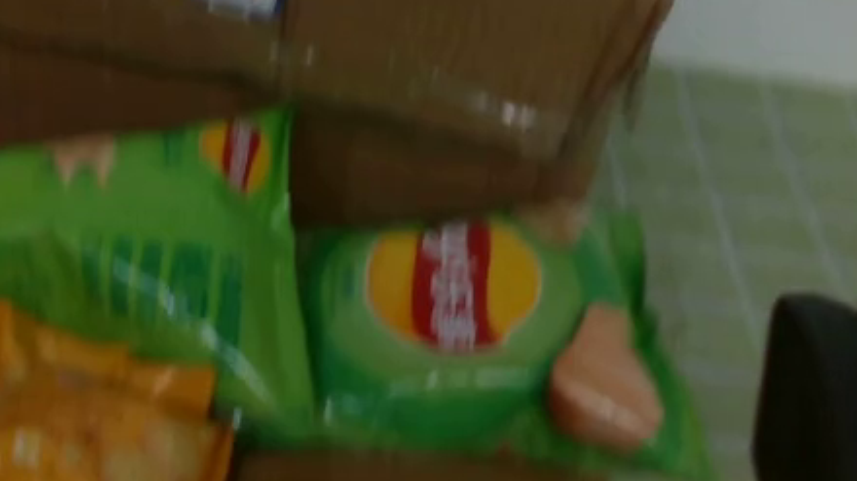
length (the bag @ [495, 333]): 12.4 centimeters
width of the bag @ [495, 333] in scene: 8.7 centimeters
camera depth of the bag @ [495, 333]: 40.7 centimeters
